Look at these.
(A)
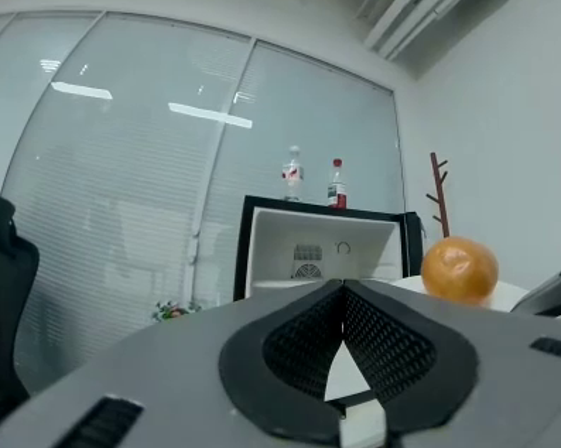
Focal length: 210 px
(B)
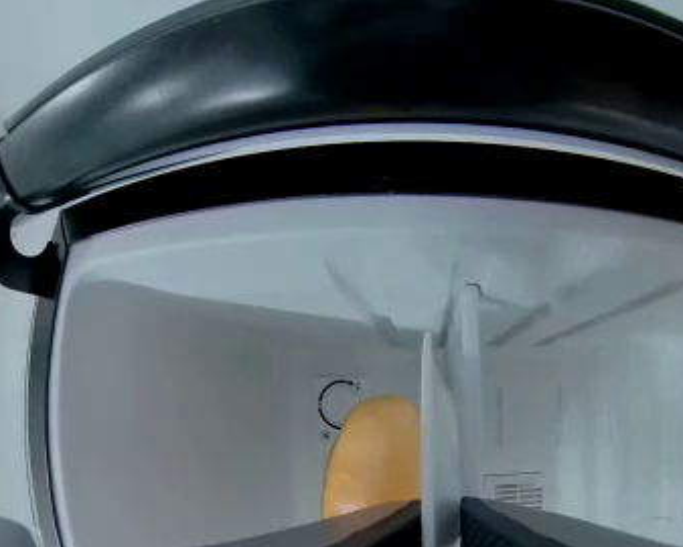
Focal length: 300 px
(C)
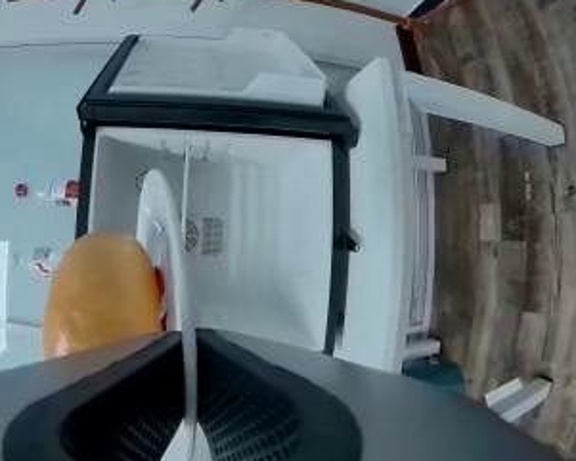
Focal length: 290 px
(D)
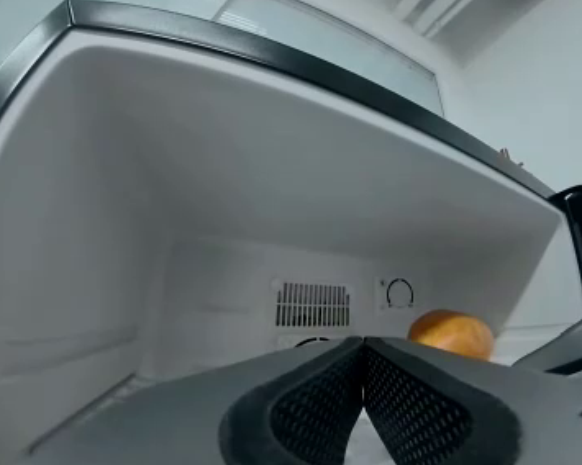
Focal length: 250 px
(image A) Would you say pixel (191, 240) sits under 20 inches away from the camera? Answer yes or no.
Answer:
no
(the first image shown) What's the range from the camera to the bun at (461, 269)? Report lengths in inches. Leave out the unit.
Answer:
5.5
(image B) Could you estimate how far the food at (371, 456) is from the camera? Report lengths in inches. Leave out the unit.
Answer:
4.6
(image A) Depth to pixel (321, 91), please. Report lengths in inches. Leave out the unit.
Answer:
43.6
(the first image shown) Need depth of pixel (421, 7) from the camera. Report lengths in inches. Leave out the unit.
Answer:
29.0
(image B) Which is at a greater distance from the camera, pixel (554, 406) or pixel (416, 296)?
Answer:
pixel (554, 406)
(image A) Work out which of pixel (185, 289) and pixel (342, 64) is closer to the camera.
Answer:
pixel (185, 289)
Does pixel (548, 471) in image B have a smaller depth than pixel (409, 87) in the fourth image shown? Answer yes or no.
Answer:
yes
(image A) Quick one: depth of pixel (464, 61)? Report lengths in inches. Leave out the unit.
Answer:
31.4
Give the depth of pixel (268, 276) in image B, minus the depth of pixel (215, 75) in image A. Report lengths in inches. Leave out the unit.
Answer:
-34.2
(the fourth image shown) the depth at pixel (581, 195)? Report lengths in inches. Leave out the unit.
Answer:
5.2
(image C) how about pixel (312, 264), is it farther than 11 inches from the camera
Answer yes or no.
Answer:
yes
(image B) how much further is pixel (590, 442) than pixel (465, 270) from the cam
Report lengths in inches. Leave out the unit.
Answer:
2.9
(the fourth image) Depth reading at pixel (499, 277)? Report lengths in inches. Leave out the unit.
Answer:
8.1
